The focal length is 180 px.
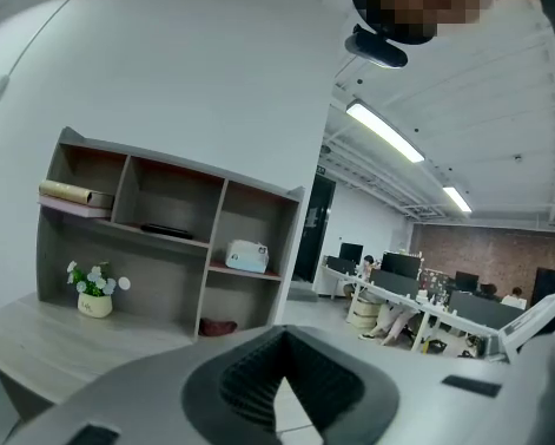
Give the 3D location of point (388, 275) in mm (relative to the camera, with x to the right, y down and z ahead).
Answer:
(1531, 708, 2132)

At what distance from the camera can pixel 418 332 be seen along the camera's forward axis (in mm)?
1459

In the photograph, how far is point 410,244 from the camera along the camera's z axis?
4.595 m

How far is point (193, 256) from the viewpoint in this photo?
58.7 cm

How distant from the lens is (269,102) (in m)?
0.685

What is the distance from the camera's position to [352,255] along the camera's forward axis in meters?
3.060

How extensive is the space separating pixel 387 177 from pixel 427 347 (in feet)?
9.813

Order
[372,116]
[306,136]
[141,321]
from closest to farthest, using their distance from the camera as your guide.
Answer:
[141,321]
[306,136]
[372,116]

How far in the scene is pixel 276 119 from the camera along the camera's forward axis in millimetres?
697

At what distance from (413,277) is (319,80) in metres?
2.292

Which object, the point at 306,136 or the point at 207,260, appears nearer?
the point at 207,260

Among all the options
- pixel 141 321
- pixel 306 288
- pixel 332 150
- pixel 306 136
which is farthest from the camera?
pixel 306 288

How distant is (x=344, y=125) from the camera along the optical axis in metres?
2.247

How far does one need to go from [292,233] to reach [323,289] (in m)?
3.406

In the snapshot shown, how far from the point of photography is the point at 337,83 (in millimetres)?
1646

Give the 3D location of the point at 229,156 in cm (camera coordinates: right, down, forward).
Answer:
(-17.7, -24.5, 63.4)

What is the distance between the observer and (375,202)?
165.91 inches

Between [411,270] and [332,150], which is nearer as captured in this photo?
[411,270]

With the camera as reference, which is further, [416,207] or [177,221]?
[416,207]

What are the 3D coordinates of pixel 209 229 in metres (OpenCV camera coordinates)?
(-0.242, 0.022, 0.607)

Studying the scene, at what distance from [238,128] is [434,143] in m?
2.742

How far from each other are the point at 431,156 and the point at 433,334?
8.630 feet

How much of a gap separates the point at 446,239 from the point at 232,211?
556.4 cm
